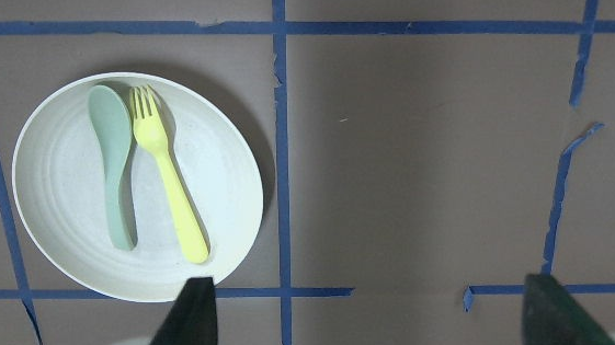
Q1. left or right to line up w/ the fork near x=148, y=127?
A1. left

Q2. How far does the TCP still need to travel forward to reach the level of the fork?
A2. 0.24 m

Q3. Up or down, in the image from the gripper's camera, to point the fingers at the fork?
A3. up

